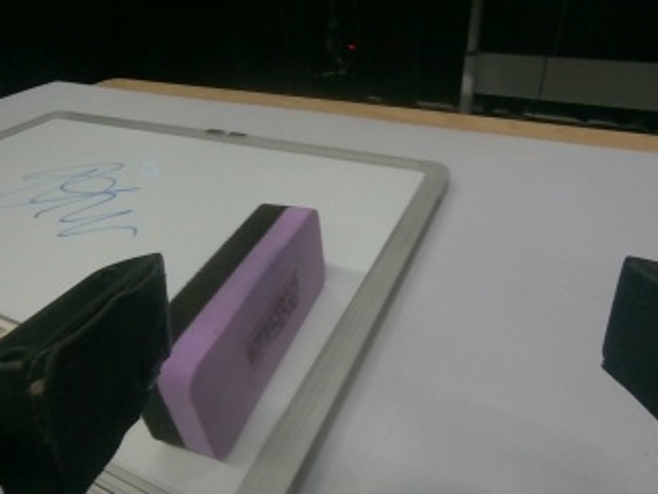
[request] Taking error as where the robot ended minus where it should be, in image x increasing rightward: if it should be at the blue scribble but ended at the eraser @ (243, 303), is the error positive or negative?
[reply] positive
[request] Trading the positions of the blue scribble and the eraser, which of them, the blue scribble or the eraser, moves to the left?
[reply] the eraser
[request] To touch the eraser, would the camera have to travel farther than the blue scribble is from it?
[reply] no
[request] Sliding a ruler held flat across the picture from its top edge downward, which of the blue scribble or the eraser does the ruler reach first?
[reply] the blue scribble
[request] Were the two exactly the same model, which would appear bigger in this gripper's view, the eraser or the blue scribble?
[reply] the eraser
